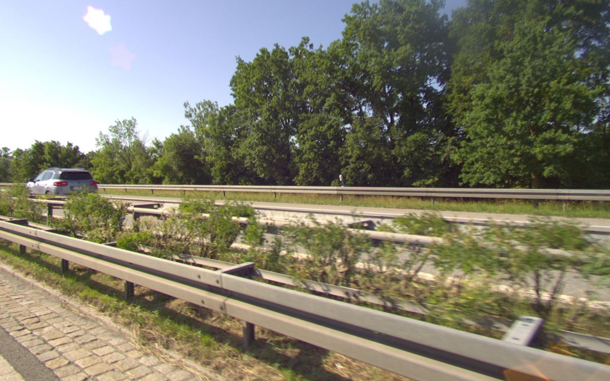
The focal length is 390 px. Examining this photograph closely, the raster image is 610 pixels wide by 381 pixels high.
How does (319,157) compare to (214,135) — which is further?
(214,135)

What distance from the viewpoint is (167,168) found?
58.7 meters

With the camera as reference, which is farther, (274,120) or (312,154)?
(312,154)

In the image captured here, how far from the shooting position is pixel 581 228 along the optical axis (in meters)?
8.48

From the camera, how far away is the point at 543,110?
2331 cm

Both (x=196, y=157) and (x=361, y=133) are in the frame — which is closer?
(x=361, y=133)

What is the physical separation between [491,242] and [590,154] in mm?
24056

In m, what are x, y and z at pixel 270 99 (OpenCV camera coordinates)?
(-4.34, -10.88, 46.97)

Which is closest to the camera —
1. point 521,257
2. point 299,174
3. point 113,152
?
point 521,257

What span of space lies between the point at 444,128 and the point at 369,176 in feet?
26.7

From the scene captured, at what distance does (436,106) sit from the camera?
37580 millimetres

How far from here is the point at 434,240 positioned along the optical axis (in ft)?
10.3

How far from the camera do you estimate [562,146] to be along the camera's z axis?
21796 mm

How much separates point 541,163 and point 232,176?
37.1 metres

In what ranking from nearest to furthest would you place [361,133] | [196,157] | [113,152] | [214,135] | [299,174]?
[361,133], [299,174], [214,135], [196,157], [113,152]

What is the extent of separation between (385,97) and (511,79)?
21.0 metres

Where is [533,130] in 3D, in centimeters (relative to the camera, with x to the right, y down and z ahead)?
(1570, -404, 2788)

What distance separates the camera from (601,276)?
2.57 meters

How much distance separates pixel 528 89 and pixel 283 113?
27.7 metres

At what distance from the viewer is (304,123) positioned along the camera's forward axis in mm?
43584

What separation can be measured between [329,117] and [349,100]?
236 inches

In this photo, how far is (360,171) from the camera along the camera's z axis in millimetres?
38776

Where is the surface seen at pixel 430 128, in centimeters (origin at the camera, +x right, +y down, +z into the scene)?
(1174, -569, 3735)
